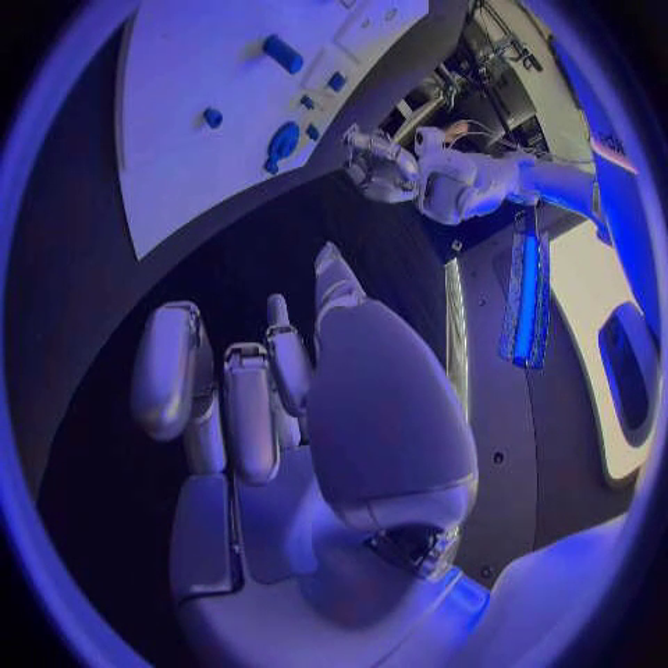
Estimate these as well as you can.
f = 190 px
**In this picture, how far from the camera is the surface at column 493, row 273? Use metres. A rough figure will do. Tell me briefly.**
The camera is 1.6 meters from the surface at column 493, row 273.

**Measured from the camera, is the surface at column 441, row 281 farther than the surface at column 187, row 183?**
yes

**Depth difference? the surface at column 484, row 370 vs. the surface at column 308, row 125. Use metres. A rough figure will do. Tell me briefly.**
1.0 meters behind.

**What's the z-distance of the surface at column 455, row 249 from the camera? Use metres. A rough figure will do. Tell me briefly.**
It's roughly 2.3 meters from the lens.

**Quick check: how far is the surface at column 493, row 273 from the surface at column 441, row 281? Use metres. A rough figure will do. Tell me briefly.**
Around 0.7 meters, point to point.

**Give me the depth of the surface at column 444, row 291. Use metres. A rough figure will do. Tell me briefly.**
That's 2.1 meters.

